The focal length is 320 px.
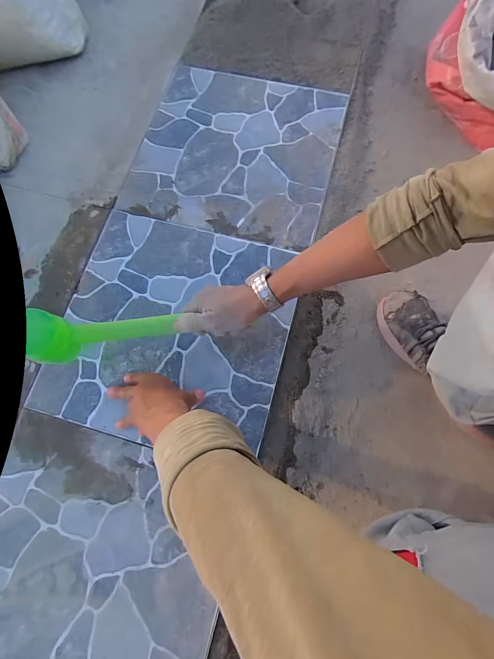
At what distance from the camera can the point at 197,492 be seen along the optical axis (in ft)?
0.697

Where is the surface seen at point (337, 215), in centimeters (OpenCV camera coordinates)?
(17.7, -22.3, 62.9)

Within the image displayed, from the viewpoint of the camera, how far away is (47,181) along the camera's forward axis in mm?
661

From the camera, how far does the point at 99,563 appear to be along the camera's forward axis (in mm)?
481

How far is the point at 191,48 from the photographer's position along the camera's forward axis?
28.68 inches

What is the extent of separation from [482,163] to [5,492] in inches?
29.31

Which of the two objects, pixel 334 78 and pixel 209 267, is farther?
pixel 334 78

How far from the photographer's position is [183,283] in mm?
592

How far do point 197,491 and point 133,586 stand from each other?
1.299 feet

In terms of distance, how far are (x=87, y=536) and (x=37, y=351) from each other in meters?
0.304

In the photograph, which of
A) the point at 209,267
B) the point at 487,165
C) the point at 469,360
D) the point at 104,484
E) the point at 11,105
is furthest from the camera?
the point at 11,105

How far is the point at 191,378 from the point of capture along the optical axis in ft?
1.802

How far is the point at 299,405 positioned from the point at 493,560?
28.8cm

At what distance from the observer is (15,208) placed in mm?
640

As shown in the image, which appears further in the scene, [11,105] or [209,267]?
[11,105]

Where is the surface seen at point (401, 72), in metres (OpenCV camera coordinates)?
(0.344, -0.573, 0.716)

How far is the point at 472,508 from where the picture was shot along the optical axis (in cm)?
49.8

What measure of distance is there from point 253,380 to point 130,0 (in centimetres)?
92.5

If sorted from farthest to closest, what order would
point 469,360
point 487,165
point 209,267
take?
1. point 209,267
2. point 469,360
3. point 487,165

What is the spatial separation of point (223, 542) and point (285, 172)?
2.141ft

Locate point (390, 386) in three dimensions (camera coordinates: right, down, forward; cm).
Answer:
(25.4, 10.1, 56.8)

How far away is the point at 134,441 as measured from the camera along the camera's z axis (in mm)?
525

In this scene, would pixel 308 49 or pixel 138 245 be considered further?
pixel 308 49
